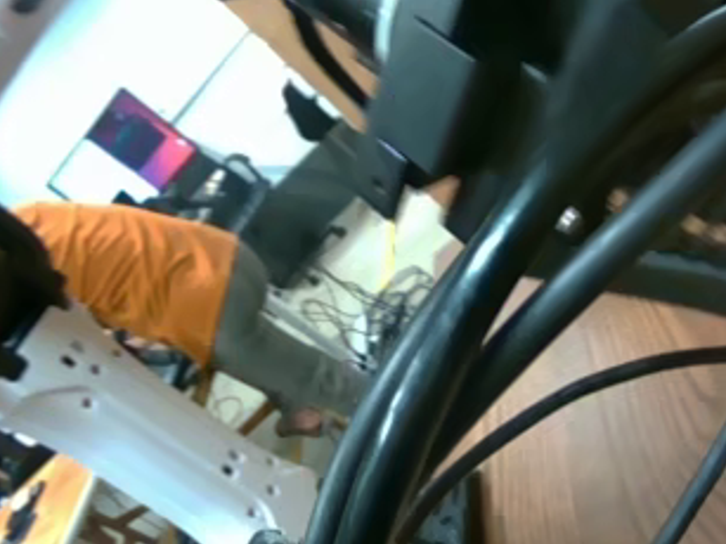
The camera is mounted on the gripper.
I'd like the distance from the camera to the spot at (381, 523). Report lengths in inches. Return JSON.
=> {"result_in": 2.9}
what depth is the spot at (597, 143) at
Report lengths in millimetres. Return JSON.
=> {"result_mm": 74}
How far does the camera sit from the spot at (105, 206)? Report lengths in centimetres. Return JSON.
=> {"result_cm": 185.9}
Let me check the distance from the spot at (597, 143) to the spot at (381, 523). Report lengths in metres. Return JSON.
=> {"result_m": 0.042}
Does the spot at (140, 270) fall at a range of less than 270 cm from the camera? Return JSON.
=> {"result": true}
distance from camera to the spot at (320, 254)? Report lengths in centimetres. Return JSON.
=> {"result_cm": 415.6}
